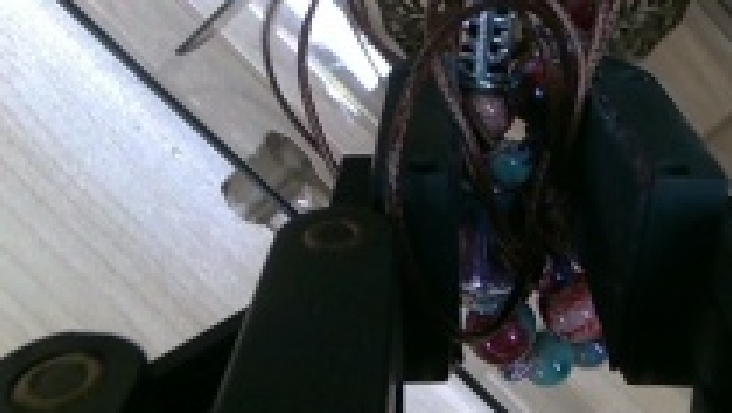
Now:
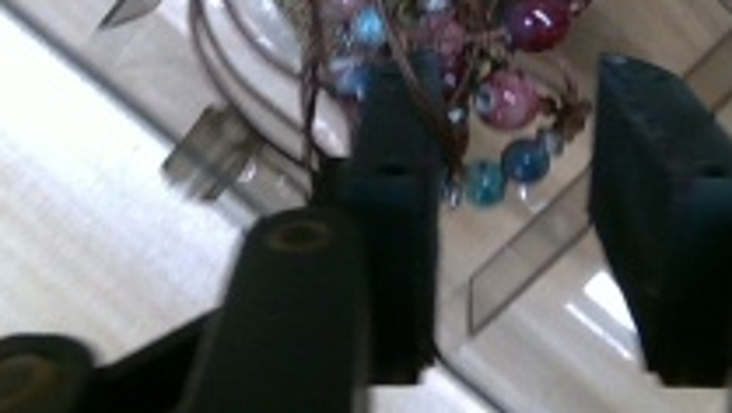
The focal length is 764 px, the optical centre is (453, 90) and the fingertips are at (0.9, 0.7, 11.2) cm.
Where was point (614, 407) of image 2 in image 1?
out of view
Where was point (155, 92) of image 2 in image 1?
[221, 114]
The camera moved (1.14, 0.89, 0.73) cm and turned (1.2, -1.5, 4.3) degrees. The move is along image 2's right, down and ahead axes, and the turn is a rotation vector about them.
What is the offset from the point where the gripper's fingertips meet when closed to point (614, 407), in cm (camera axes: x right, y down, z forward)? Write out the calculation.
In image 1: out of view, so can't triangulate
Depth by eye ≈ 17.5 cm
Right of the camera = (x − centre x) × depth / focal length = (614 − 453) × 17.5 / 764 = 3.7 cm
Down from the camera = (y − centre y) × depth / focal length = (407 − 90) × 17.5 / 764 = 7.3 cm
From the fingertips = (right, down, depth) − fingertips = (3.7, 7.3, 17.5) − (0.9, 0.7, 11.2) = (2.8, 6.6, 6.3) cm
Between the fingers? no
